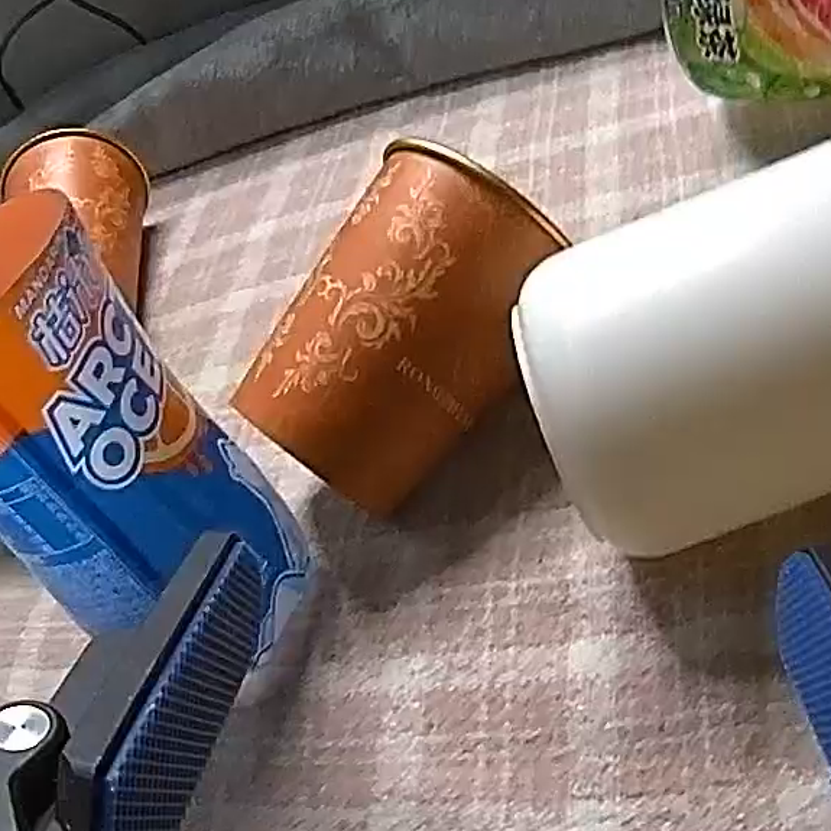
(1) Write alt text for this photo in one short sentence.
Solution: Two patterned copper-coloured cups, an orange and blue drink container and a smooth white object sit on plaid fabric near a gripper.
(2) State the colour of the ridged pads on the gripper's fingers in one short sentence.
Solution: The ridged pads are blue.
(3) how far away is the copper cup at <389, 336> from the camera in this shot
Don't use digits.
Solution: Eight inches
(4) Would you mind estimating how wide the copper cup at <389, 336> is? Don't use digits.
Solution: Two inches
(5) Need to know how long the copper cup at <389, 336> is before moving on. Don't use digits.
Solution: Three inches
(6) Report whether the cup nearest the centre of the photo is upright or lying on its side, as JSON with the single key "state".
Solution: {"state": "upright"}
